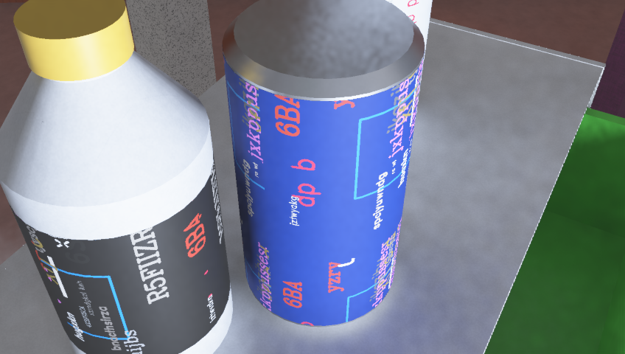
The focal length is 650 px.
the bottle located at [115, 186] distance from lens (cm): 19
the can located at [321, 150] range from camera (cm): 20
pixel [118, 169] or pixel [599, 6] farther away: pixel [599, 6]
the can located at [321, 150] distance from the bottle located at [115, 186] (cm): 6
